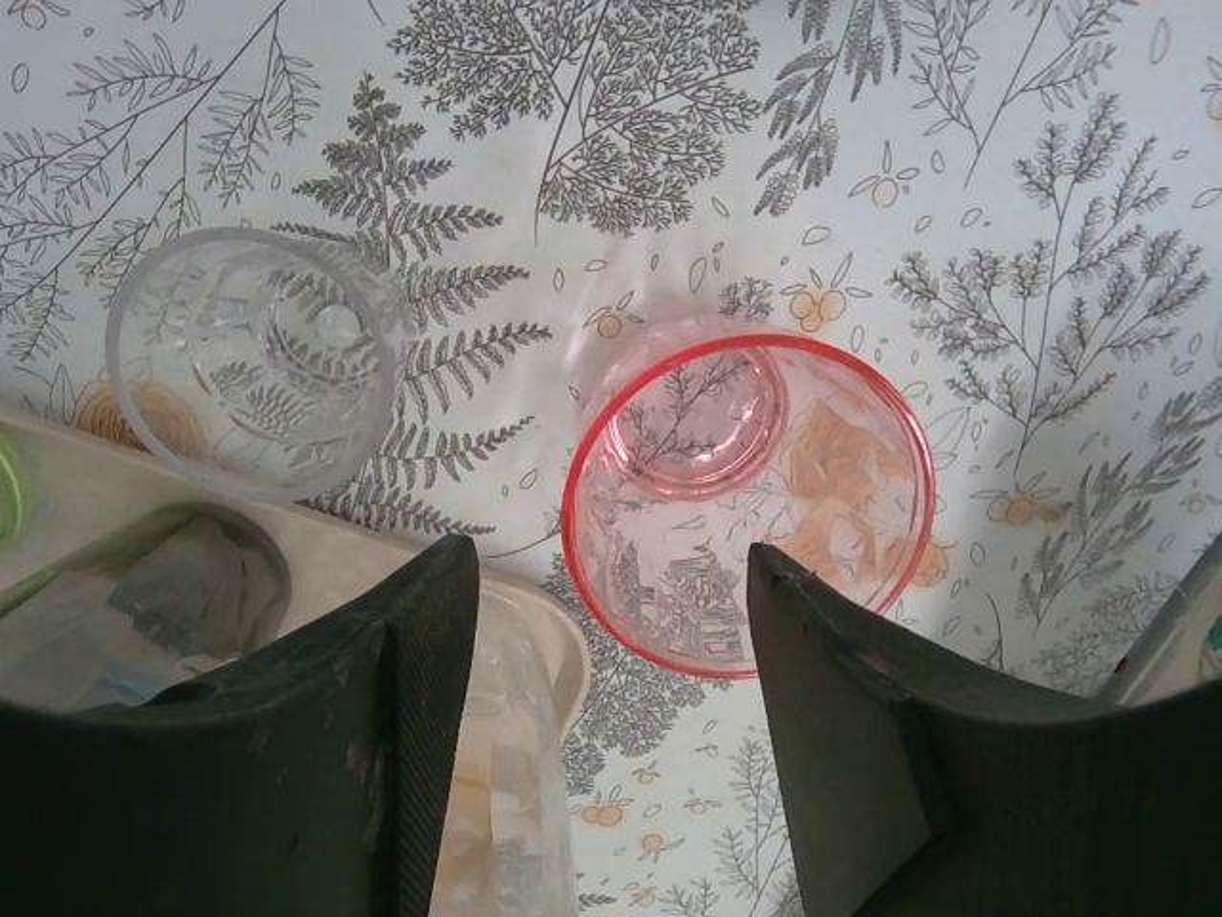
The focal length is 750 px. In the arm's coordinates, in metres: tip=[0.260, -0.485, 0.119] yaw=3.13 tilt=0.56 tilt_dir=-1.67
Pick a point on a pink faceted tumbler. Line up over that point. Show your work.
Pink faceted tumbler: pixel (736, 434)
Where the gripper would land: (595, 419)
Offset right in the image: about 0.047 m
Offset up in the image: about -0.006 m
Image right, in the arm's axes = (cos(yaw), sin(yaw)) = (cos(3.13), sin(3.13)) = (-1.000, 0.012)
Image up, in the arm's axes = (-sin(yaw), cos(yaw)) = (-0.012, -1.000)
Move = offset right * image right + offset up * image up = 0.047 * (-1.000, 0.012) + (-0.006) * (-0.012, -1.000) = (-0.047, 0.007) m
Target = tip + move = (0.260, -0.485) + (-0.047, 0.007) = (0.213, -0.478) m
Distance to move = sqrt((-0.047)^2 + 0.007^2) = 0.048 m
Lined up to begin with (within 0.02 m)? 0.048 >= 0.02, so no
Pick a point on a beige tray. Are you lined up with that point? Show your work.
Beige tray: pixel (96, 486)
Where the gripper would land: (595, 419)
Offset right in the image: about -0.165 m
Offset up in the image: about -0.019 m
Image right, in the arm's axes = (cos(yaw), sin(yaw)) = (cos(3.13), sin(3.13)) = (-1.000, 0.012)
Image up, in the arm's axes = (-sin(yaw), cos(yaw)) = (-0.012, -1.000)
Move = offset right * image right + offset up * image up = -0.165 * (-1.000, 0.012) + (-0.019) * (-0.012, -1.000) = (0.165, 0.017) m
Target = tip + move = (0.260, -0.485) + (0.165, 0.017) = (0.425, -0.468) m
Distance to move = sqrt(0.165^2 + 0.017^2) = 0.166 m
Lined up (within 0.02 m)? 0.166 >= 0.02, so no
